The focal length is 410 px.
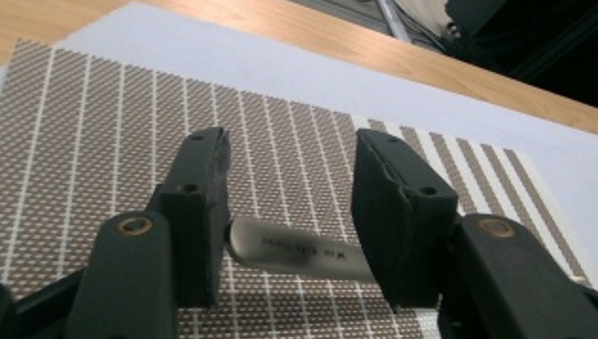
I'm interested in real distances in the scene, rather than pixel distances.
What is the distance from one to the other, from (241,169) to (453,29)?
89.54 inches

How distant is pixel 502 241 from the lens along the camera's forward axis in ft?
0.240

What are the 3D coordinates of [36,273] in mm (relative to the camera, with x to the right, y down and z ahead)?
(-71, 28, 105)

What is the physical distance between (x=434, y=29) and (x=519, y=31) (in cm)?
50.7

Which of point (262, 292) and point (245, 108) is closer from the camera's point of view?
point (262, 292)

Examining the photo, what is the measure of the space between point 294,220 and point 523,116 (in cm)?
24.9

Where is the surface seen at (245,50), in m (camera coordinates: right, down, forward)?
(-0.028, -0.060, 0.206)

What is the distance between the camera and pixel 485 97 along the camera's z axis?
0.364m

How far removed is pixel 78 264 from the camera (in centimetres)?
11.2

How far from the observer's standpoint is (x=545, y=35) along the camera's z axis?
1.603 m

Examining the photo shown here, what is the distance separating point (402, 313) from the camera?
0.160 m

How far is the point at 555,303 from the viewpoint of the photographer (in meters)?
0.060

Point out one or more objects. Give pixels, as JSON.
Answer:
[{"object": "metal fork handle", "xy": [294, 250]}]

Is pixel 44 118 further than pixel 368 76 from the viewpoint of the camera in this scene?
No

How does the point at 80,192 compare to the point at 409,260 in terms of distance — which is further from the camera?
the point at 80,192

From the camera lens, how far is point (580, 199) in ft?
0.954

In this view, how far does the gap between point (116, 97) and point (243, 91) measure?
0.058 m

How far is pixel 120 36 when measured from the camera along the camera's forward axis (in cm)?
17.0
